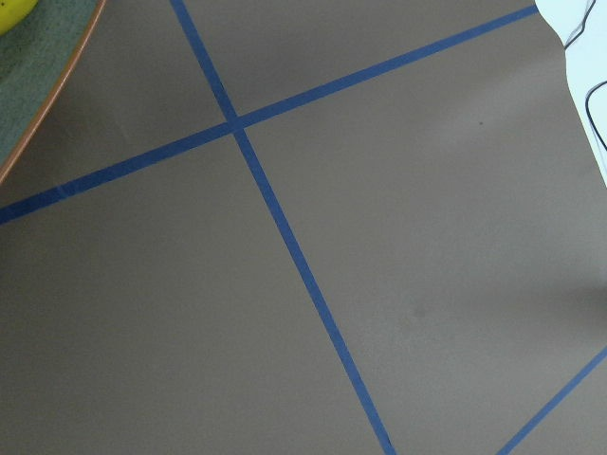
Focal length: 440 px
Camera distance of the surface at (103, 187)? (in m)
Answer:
0.316 m.
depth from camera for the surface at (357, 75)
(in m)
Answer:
0.404 m.
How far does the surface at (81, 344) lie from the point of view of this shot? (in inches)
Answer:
11.9 in.
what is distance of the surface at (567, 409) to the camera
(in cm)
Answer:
48.3 cm.
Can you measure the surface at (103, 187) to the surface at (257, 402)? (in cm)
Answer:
20.1 cm.
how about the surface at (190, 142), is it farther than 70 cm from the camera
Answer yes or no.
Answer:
No.
